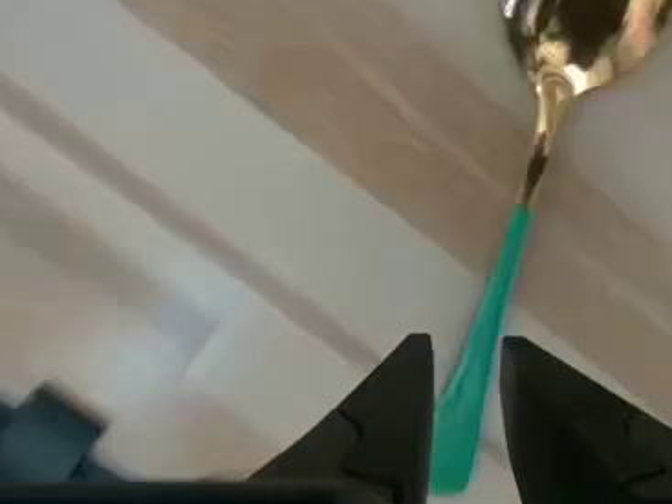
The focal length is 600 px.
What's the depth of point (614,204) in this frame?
12.7cm
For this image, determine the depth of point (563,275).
13.8cm
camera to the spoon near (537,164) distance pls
12.9cm
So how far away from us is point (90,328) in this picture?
19.0cm
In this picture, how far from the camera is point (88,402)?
20.4cm
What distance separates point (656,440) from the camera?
6.2cm
